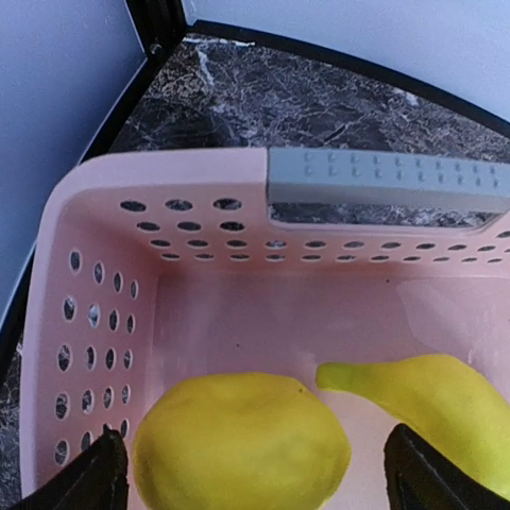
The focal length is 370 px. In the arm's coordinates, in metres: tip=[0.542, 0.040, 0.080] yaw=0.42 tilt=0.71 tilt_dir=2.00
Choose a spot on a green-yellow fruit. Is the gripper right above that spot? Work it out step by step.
Green-yellow fruit: at (231, 441)
Spot straight below the gripper: (257, 449)
Offset right in the image ≈ -0.008 m
Offset up in the image ≈ 0.002 m
Image right, in the arm's axes = (cos(yaw), sin(yaw)) = (cos(0.42), sin(0.42)) = (0.913, 0.408)
Image up, in the arm's axes = (-sin(yaw), cos(yaw)) = (-0.408, 0.913)
Move = offset right × image right + offset up × image up = -0.008 × (0.913, 0.408) + 0.002 × (-0.408, 0.913) = (-0.008, -0.001) m
Goal = tip + move = (0.542, 0.040) + (-0.008, -0.001) = (0.534, 0.039) m
Length of the move = √((-0.008)² + (-0.001)²) = 0.008 m
Lined up (within 0.02 m)? 0.008 < 0.02, so yes
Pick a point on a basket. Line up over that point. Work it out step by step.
Basket: at (169, 281)
Spot straight below the gripper: (257, 449)
Offset right in the image ≈ -0.041 m
Offset up in the image ≈ 0.064 m
Image right, in the arm's axes = (cos(yaw), sin(yaw)) = (cos(0.42), sin(0.42)) = (0.913, 0.408)
Image up, in the arm's axes = (-sin(yaw), cos(yaw)) = (-0.408, 0.913)
Move = offset right × image right + offset up × image up = -0.041 × (0.913, 0.408) + 0.064 × (-0.408, 0.913) = (-0.064, 0.042) m
Goal = tip + move = (0.542, 0.040) + (-0.064, 0.042) = (0.478, 0.082) m
Length of the move = √((-0.064)² + 0.042²) = 0.077 m
Lined up already (within 0.02 m)? 0.077 ≥ 0.02, so no
